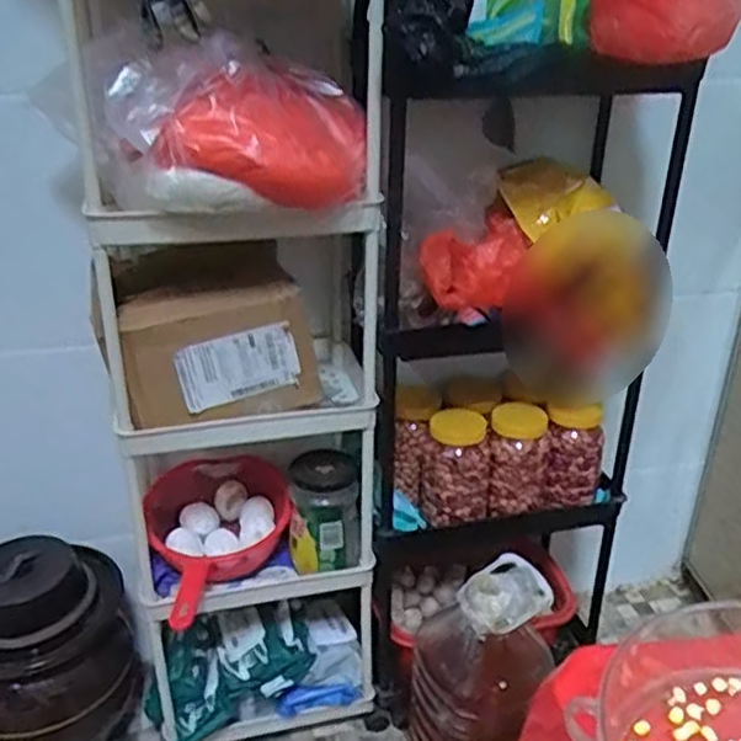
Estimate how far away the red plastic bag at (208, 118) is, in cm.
72.5
